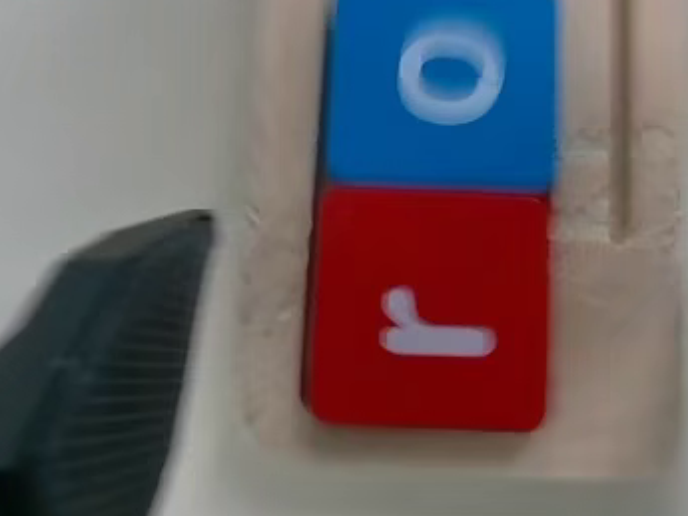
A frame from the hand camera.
Input: Find the distance between point (583,62) and the camera. Measure in m. Just the number.
Output: 0.120
Input: What's the range from the camera to point (593,110)? Measure in m. Just the number.
Output: 0.119
Input: Between point (593,110) and point (369,287), how far is it? Measure in m. Just the number.
Output: 0.045
Input: distance camera point (427,126)
Measure in m. Just the number.
Output: 0.114
Input: Depth estimate for point (627,391), please. Measure in m. Just the number.
Output: 0.113
Input: Next, the distance between point (427,126) and point (583,62). Measure in m. Just the number.
Output: 0.029
Input: What is the Euclidean distance between point (627,391) and point (471,503)? Measure in m. Just the number.
Output: 0.029
